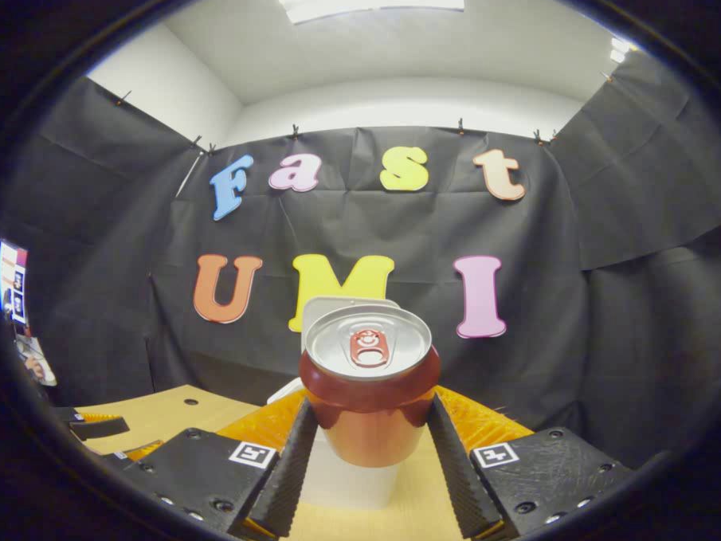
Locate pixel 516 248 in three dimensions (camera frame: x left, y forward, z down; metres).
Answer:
(-0.513, 0.727, -0.088)

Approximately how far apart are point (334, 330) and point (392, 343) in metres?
0.027

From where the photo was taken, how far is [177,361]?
0.821m

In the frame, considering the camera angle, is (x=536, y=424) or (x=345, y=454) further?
(x=536, y=424)

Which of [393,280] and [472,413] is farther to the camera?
[393,280]

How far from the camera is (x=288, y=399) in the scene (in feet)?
0.382

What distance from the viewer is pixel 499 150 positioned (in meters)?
0.834

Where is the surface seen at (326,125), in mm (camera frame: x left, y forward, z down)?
(191, 1107, -847)

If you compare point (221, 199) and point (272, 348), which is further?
point (221, 199)

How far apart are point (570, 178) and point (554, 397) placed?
0.935 m

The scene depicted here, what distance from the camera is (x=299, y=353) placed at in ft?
2.640

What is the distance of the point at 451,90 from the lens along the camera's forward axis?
126.5 cm

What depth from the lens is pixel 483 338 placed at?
27.56 inches

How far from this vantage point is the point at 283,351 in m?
0.809

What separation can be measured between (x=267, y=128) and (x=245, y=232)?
107.0cm

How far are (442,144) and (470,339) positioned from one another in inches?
34.50

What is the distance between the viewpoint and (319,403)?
9.7 cm
